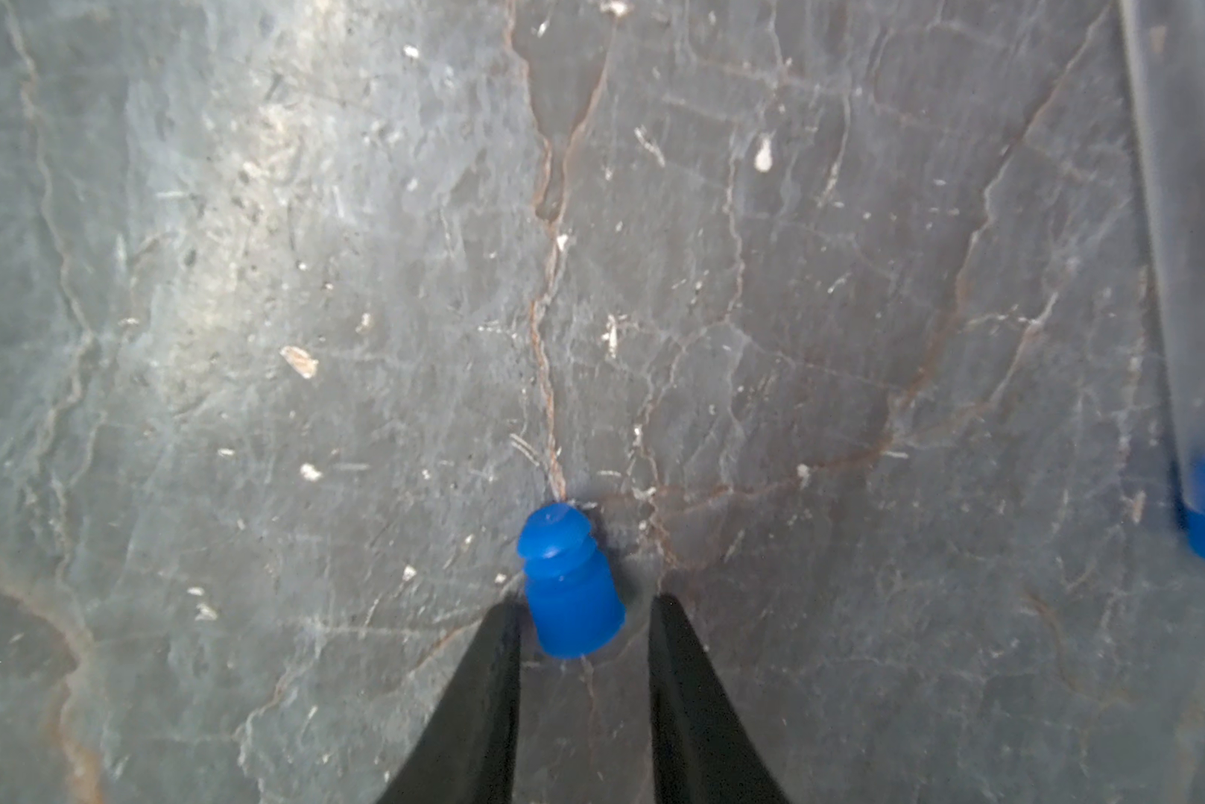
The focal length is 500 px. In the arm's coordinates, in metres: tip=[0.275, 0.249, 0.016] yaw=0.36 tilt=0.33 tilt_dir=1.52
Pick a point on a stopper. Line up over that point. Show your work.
Stopper: pixel (566, 582)
Spot straight below the gripper: (579, 643)
Offset right in the picture ≈ -0.002 m
Offset up in the picture ≈ 0.014 m
Picture right, in the arm's axes = (cos(yaw), sin(yaw)) = (cos(0.36), sin(0.36)) = (0.936, 0.352)
Picture up, in the arm's axes = (-sin(yaw), cos(yaw)) = (-0.352, 0.936)
Move = offset right × picture right + offset up × picture up = -0.002 × (0.936, 0.352) + 0.014 × (-0.352, 0.936) = (-0.007, 0.012) m
New position = tip + move = (0.275, 0.249) + (-0.007, 0.012) = (0.268, 0.261) m
Distance to move = √((-0.007)² + 0.012²) = 0.014 m
Lined up already (within 0.02 m)? 0.014 < 0.02, so yes
